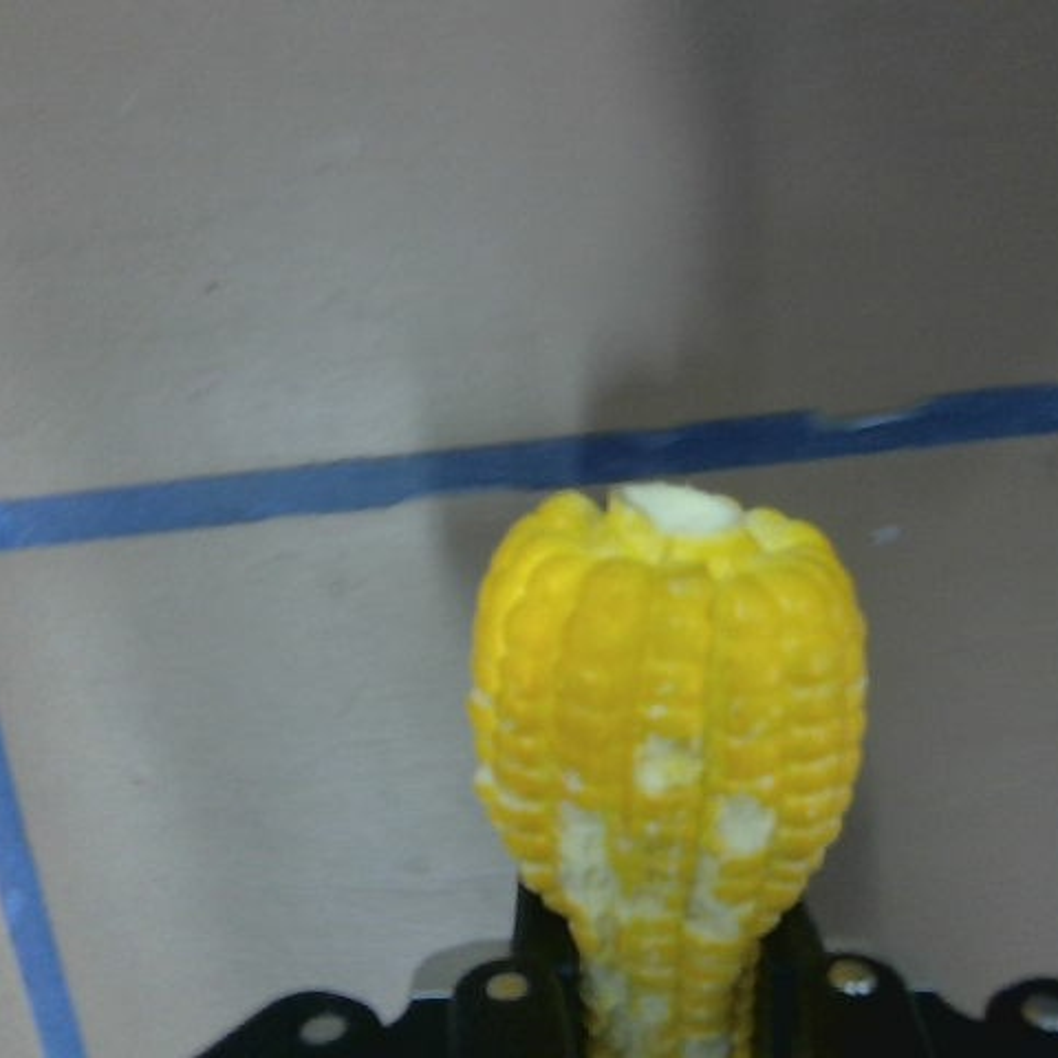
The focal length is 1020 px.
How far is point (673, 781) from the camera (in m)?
0.117
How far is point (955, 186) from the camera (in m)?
0.184
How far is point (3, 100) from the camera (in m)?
0.178
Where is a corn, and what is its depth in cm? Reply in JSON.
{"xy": [666, 704], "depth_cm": 11.6}
